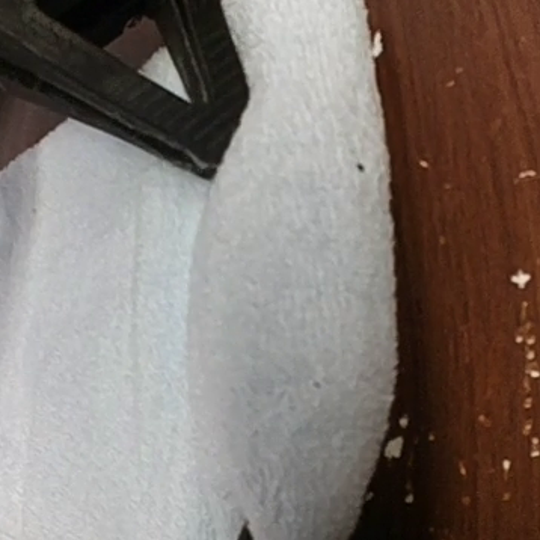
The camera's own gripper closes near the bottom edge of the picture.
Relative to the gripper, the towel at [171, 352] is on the left.
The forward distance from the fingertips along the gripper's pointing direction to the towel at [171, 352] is 0.05 m.
